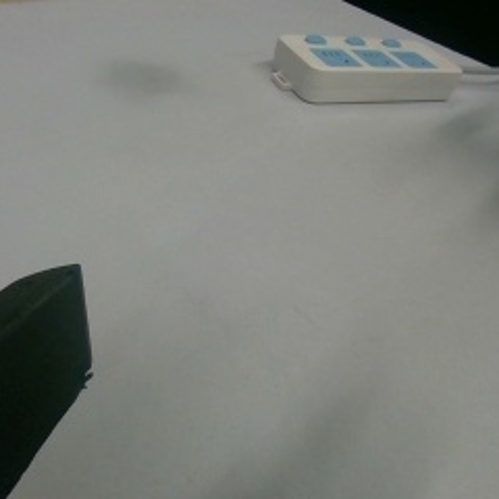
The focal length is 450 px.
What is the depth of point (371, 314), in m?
0.211
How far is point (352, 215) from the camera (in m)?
0.263
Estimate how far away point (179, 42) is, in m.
0.388
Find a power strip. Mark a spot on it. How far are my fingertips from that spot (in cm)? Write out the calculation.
Where the fingertips would meet: at (304, 279), depth ~ 11.4 cm
Power strip: at (335, 67), depth ~ 34.4 cm
Forward = object depth - fingertip depth = 34.4 - 11.4 = 23.0 cm
Right of the fingertips ~ 4.3 cm
Down from the fingertips ~ -14.7 cm
Straight-line distance = sqrt(forward**2 + right**2 + down**2) = sqrt(23.0**2 + 4.3**2 + (-14.7)**2) = 27.6 cm
